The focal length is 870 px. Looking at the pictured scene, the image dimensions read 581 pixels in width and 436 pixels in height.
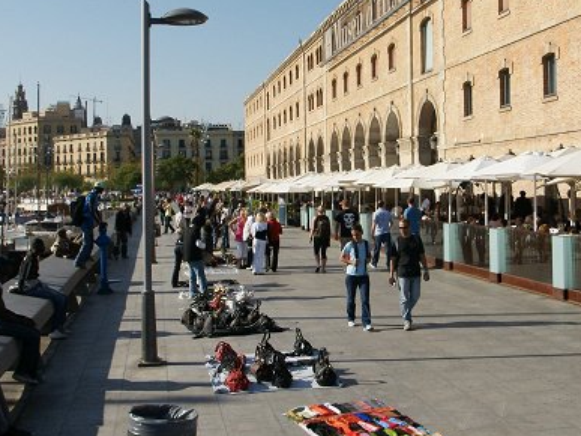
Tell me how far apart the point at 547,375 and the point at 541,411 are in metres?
1.70

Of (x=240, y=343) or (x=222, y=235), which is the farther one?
(x=222, y=235)

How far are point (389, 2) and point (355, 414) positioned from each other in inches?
1493

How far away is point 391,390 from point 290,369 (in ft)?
5.32

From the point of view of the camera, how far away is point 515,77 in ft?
95.2

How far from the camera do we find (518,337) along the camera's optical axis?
43.0 feet

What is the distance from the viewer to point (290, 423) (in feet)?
29.1

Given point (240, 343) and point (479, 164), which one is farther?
point (479, 164)

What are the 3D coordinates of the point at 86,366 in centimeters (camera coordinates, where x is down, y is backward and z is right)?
(197, -1209, -273)

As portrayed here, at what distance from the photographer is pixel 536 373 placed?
34.9 ft

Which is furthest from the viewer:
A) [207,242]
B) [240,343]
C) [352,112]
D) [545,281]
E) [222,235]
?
[352,112]

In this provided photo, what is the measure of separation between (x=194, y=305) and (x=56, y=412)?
5681 mm

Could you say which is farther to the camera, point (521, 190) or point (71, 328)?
point (521, 190)

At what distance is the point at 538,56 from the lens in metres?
27.3

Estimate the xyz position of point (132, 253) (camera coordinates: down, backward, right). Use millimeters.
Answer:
(1356, -34871, -6143)

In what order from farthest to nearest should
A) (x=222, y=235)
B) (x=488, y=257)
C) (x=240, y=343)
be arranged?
(x=222, y=235) > (x=488, y=257) > (x=240, y=343)

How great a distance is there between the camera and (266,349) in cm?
1094

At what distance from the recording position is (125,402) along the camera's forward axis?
997cm

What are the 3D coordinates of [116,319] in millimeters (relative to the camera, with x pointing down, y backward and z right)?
(1853, -16509, -3193)

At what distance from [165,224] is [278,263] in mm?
24303

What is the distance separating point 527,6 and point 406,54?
13413 millimetres

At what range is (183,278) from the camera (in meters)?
22.8

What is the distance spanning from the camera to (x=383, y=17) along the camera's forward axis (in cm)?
4478
